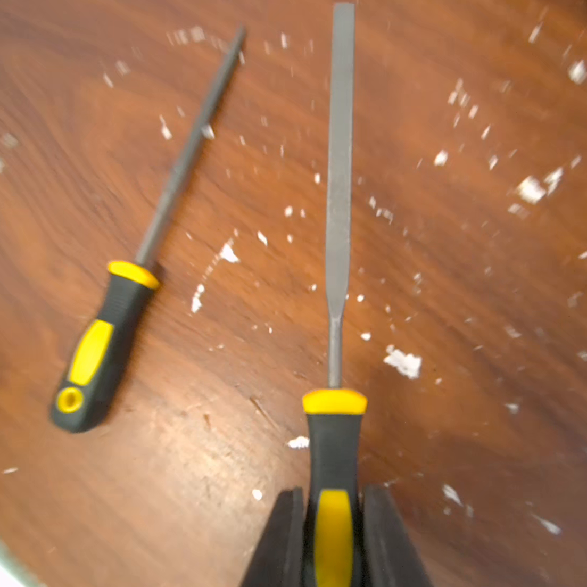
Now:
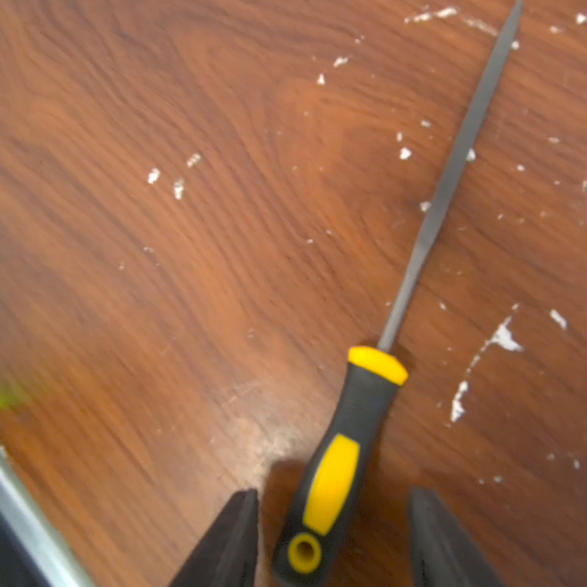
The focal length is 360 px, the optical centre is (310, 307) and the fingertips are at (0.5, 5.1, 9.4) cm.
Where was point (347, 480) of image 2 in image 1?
[102, 349]
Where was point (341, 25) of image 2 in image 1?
[124, 42]
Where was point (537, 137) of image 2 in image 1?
[253, 119]
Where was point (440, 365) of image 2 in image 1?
[186, 275]
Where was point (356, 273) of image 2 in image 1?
[130, 218]
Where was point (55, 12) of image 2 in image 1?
out of view
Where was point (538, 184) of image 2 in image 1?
[253, 151]
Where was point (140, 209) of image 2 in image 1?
out of view
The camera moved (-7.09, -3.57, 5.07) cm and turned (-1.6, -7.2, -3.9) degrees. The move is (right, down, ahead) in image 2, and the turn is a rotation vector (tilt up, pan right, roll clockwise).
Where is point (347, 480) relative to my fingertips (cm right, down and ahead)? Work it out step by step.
Match in image 1: (102, 349)
Lens distortion: small
With the camera's turn undone = (102, 349) rotated by (1.6, 7.2, 3.9) degrees = (157, 325)
Parallax in x = 157 - 347 = -190 px
Pixels from centre = 157 - 310 = -153 px
Depth = (focal length · move right - pixels from centre · move ahead) / parallax = (360 · (-7.09) - (-153) · 5.07) / (-190) = (-2552.4 - (-775.71)) / (-190) = -1776.69 / (-190) = 9.4 cm
Right of the camera ≈ 1.0 cm
Down from the camera ≈ 4.2 cm
From the fingertips = (right, down, depth) - fingertips = (1.0, 4.2, 9.4) - (0.5, 5.1, 9.4) = (0.5, -0.9, 0.0) cm
If I closed now, would that point be between the fingertips? yes
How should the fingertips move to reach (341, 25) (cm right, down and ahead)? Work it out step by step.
Match in image 1: (124, 42)
Lens distortion: small
With the camera's turn undone = (124, 42) rotated by (1.6, 7.2, 3.9) degrees = (193, 30)
Parallax in x = 193 - 341 = -148 px
Pixels from centre = 193 - 310 = -117 px
Depth = (focal length · move right - pixels from centre · move ahead) / parallax = (360 · (-7.09) - (-117) · 5.07) / (-148) = (-2552.4 - (-593.19)) / (-148) = -1959.21 / (-148) = 13.2 cm
Right of the camera ≈ 1.2 cm
Down from the camera ≈ -9.7 cm
From the fingertips = (right, down, depth) - fingertips = (1.2, -9.7, 13.2) - (0.5, 5.1, 9.4) = (0.7, -14.8, 3.8) cm
If I closed now, would that point be between the fingertips? no
